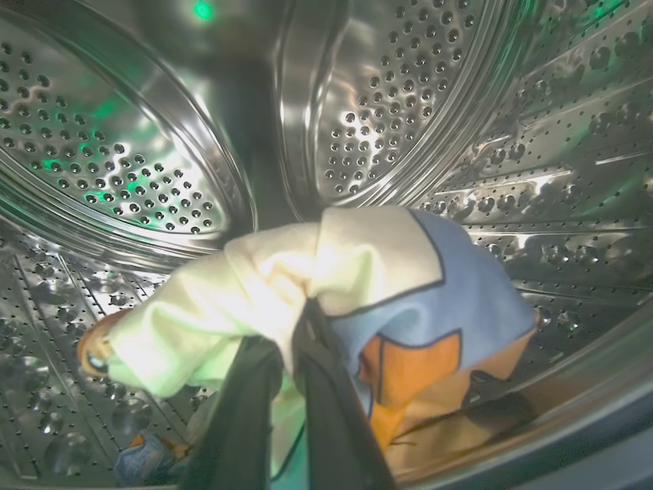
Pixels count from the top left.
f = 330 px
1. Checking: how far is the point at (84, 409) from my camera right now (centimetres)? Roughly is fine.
21cm
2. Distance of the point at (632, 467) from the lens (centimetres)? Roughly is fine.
10cm
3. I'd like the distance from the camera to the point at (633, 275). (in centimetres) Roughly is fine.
21cm
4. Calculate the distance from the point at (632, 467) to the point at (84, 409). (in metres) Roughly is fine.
0.28m
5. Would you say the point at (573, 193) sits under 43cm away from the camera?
Yes
